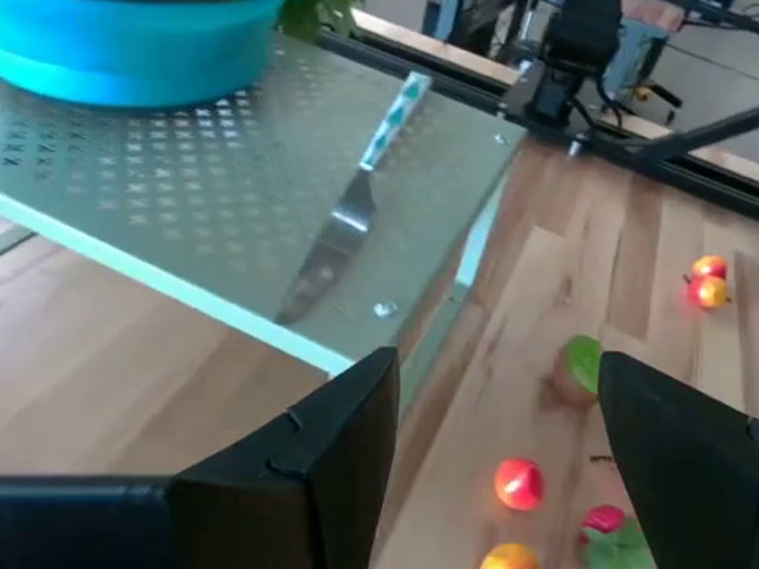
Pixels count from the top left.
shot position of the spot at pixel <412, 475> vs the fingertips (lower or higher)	lower
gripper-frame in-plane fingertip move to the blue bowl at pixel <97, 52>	16.3 cm left, then 7.6 cm up
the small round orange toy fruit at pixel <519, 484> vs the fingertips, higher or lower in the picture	lower
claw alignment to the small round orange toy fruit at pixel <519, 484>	3.0 cm right, then 15.9 cm down
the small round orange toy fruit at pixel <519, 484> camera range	30.5 cm
